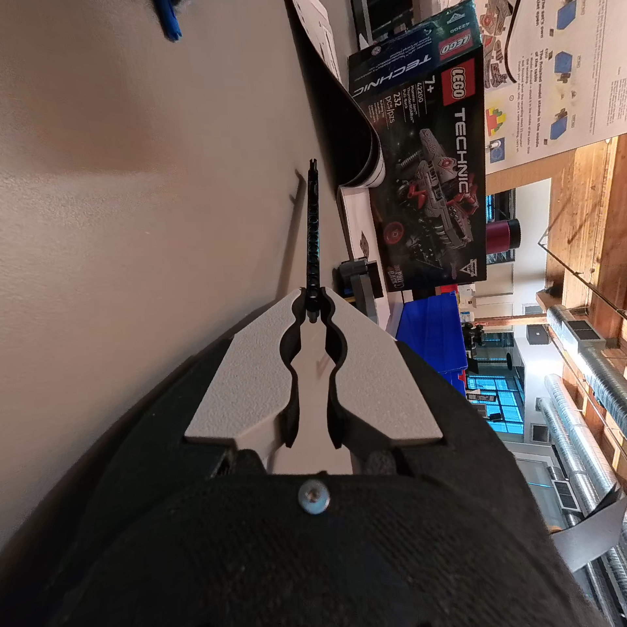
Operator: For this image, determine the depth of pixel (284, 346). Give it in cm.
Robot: 9.5 centimeters
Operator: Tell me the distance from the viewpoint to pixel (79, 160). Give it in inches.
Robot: 2.9 inches
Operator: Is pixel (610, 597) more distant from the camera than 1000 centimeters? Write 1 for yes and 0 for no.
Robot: 0
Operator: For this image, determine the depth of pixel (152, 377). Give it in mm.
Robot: 87 millimeters
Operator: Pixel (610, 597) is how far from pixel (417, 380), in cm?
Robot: 793.1 centimeters
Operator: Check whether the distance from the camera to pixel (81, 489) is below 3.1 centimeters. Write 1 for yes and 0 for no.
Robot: 0
